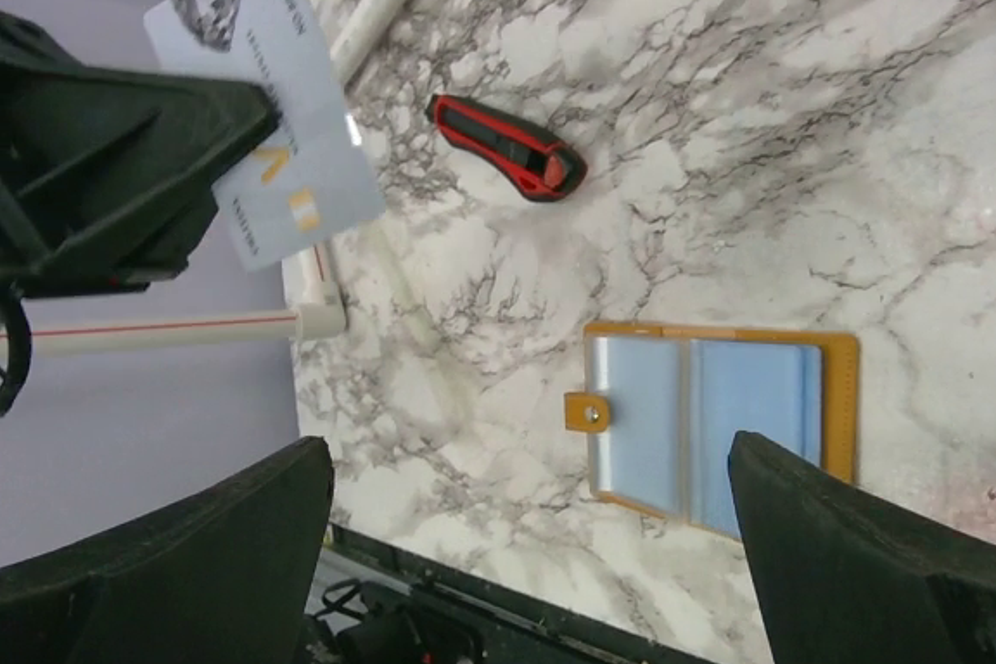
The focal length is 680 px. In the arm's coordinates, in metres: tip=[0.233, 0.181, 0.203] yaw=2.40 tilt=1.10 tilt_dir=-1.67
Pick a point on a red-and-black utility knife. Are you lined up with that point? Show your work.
Red-and-black utility knife: at (542, 166)
Going straight down, the gripper lands at: (897, 382)
Gap right in the picture ≈ -0.196 m
Gap up in the picture ≈ 0.113 m
Picture right, in the arm's axes = (cos(yaw), sin(yaw)) = (cos(2.40), sin(2.40)) = (-0.737, 0.675)
Picture up, in the arm's axes = (-sin(yaw), cos(yaw)) = (-0.675, -0.737)
Move = gap right · picture right + gap up · picture up = -0.196 · (-0.737, 0.675) + 0.113 · (-0.675, -0.737) = (0.068, -0.216) m
Goal = tip + move = (0.233, 0.181) + (0.068, -0.216) = (0.301, -0.035) m
Length of the move = √(0.068² + (-0.216)²) = 0.226 m
Lined up (within 0.02 m)? 0.226 ≥ 0.02, so no
